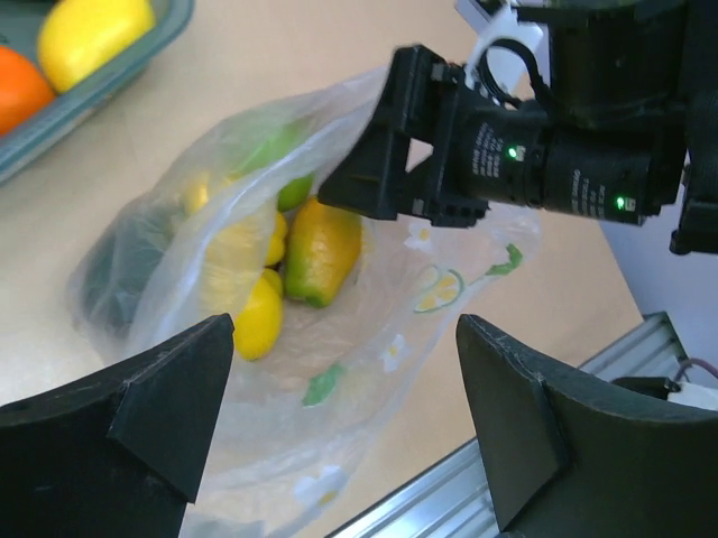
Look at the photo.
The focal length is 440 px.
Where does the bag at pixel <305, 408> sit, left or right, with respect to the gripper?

Left

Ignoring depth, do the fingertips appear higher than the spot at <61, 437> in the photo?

Yes

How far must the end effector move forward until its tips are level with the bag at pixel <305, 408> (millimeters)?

Roughly 70 mm

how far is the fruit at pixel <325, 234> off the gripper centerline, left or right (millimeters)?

Left by 25 mm

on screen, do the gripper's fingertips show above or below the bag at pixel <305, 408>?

Above

